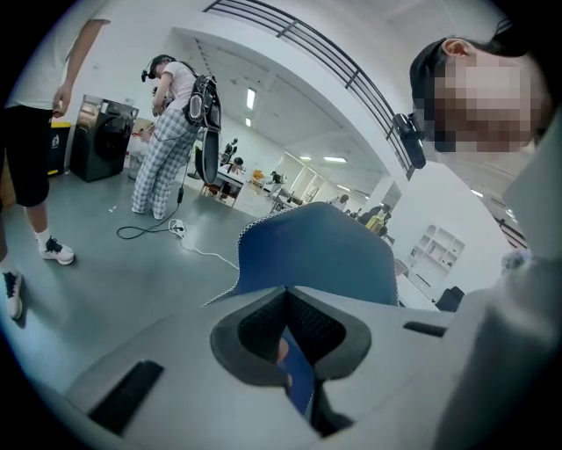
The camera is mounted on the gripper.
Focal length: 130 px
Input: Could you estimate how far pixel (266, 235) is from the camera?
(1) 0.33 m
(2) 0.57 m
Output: 1
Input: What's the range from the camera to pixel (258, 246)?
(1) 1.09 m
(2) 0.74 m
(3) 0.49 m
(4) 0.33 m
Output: 4
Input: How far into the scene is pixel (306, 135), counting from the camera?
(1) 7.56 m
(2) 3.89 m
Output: 2
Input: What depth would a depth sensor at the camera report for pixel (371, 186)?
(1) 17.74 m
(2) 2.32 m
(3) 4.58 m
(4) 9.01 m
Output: 3
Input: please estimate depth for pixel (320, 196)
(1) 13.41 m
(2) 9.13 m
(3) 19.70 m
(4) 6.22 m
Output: 4
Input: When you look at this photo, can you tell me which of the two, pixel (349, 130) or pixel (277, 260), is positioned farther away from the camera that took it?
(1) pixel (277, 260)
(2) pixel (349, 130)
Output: 2
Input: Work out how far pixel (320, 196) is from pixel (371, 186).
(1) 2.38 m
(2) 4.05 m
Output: 1
